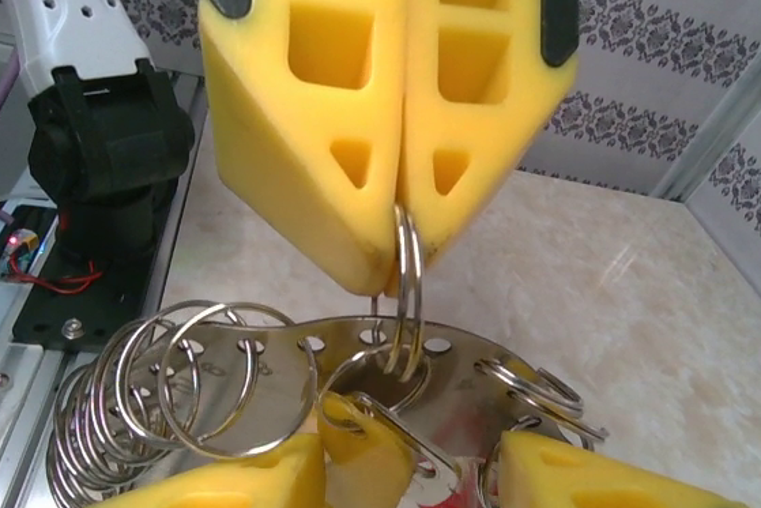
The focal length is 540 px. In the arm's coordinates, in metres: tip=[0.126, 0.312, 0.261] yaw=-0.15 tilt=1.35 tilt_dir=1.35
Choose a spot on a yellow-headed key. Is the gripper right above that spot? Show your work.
Yellow-headed key: pixel (366, 475)
Going straight down, the gripper lands at: (390, 495)
Error right in the image ≈ -0.005 m
Error up in the image ≈ 0.004 m
Image right, in the arm's axes = (cos(yaw), sin(yaw)) = (cos(-0.15), sin(-0.15)) = (0.989, -0.149)
Image up, in the arm's axes = (-sin(yaw), cos(yaw)) = (0.149, 0.989)
Move = error right * image right + error up * image up = -0.005 * (0.989, -0.149) + 0.004 * (0.149, 0.989) = (-0.004, 0.005) m
Goal = tip + move = (0.126, 0.312) + (-0.004, 0.005) = (0.122, 0.317) m
Length of the move = sqrt((-0.004)^2 + 0.005^2) = 0.006 m
Lined up (within 0.02 m)? 0.006 < 0.02, so yes
